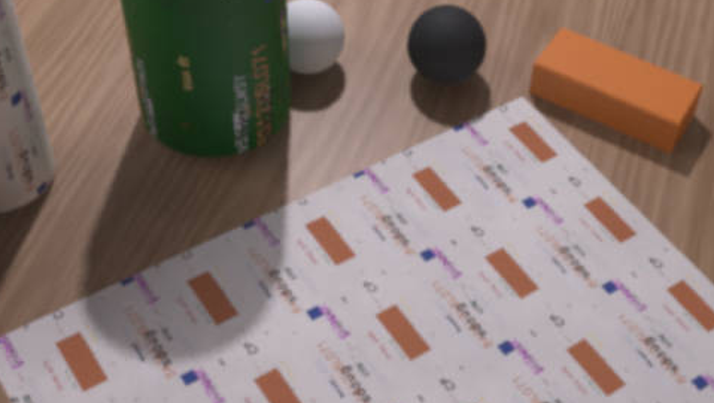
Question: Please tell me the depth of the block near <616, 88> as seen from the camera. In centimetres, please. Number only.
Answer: 59.4

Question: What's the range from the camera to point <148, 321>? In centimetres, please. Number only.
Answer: 52.3

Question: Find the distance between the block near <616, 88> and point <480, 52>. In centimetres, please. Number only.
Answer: 7.4

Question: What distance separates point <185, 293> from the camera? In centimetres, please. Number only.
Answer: 53.4

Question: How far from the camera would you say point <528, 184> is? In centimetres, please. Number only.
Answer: 58.0

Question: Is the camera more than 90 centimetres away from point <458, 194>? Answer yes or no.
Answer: no

